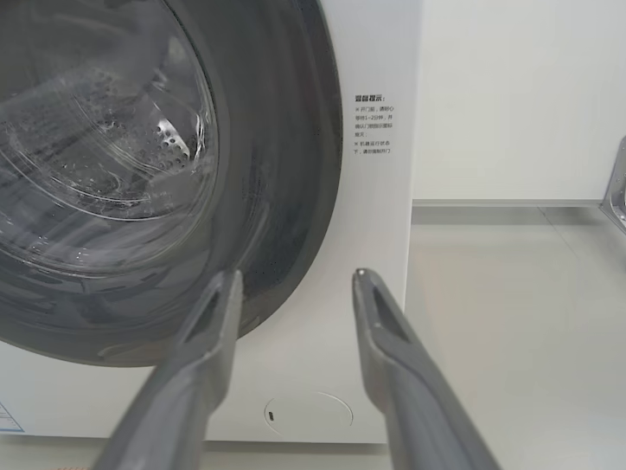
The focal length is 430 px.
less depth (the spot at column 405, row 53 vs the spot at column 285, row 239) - The spot at column 405, row 53
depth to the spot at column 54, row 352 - 41.1 centimetres
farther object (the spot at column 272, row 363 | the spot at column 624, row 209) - The spot at column 624, row 209
